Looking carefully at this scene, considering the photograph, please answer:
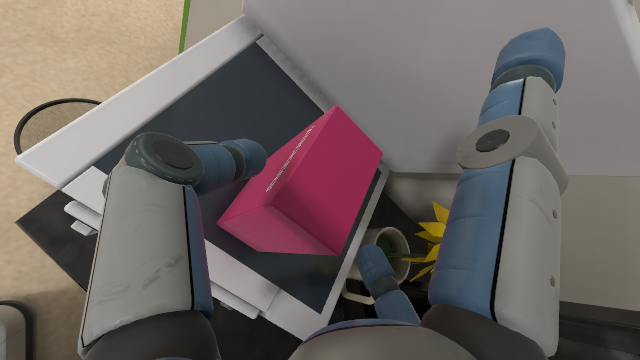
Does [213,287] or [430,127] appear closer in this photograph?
[213,287]

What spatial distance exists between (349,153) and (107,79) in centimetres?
125.4

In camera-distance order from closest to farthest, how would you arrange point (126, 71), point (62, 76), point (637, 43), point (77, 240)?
1. point (637, 43)
2. point (77, 240)
3. point (62, 76)
4. point (126, 71)

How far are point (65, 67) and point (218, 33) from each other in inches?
41.15

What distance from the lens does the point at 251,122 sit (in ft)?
1.046

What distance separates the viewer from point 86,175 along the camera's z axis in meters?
0.216

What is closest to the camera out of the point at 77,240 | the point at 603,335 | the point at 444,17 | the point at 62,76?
the point at 444,17

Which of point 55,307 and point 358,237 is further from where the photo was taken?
point 55,307

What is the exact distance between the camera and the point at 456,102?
0.233 meters

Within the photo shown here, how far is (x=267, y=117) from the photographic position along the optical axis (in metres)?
0.334

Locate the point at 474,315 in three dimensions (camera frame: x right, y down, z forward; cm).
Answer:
(2.9, 2.5, 4.5)

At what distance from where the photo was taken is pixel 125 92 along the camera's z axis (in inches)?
9.73

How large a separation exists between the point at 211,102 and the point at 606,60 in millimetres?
343

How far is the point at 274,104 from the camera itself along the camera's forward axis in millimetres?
346

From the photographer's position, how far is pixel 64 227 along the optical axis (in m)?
0.298

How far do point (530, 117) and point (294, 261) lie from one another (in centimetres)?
28.8

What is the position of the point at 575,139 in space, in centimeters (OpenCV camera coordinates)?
(20.4, -3.2, 19.0)

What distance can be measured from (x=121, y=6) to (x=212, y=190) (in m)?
1.501

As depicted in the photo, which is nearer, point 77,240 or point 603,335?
point 603,335

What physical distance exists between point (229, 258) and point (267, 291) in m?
0.061

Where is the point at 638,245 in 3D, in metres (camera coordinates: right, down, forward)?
(0.595, 0.122, 0.443)

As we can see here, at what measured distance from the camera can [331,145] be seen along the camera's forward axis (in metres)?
0.175

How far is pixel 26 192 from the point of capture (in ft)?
2.561
